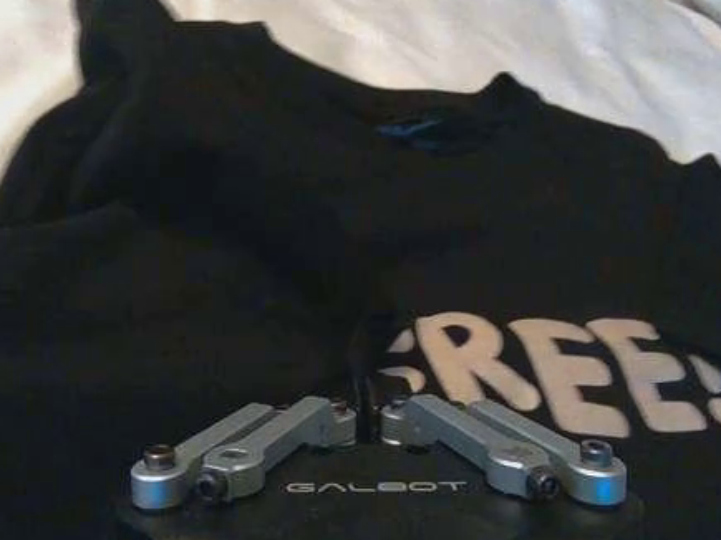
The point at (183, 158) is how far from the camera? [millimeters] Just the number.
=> 249
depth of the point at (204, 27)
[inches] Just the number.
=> 13.3
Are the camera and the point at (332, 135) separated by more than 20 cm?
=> yes
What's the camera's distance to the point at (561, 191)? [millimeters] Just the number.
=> 366
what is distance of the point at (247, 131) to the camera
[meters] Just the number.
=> 0.294
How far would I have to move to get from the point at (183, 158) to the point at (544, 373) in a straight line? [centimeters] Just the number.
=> 15.8
